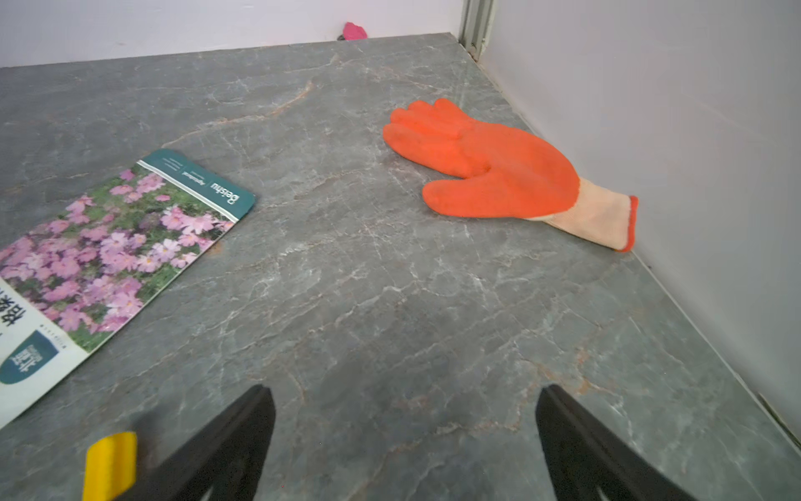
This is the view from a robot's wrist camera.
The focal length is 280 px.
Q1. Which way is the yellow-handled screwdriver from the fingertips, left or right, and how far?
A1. Left: 0.130 m

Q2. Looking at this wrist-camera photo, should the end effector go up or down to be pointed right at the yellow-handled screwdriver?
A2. Down

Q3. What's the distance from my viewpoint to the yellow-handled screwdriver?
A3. 0.125 m

